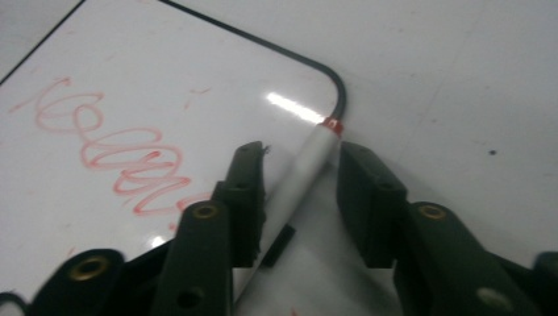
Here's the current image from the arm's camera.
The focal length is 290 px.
the barrel near (296, 198) observed depth:
4.2 inches
distance camera to the marker near (299, 177):
4.1 inches
farther from lens, the surface at (257, 73) or the surface at (459, 204):
the surface at (257, 73)
distance from camera to the surface at (491, 232):
3.7 inches
the surface at (500, 167) z-depth:
3.9 inches
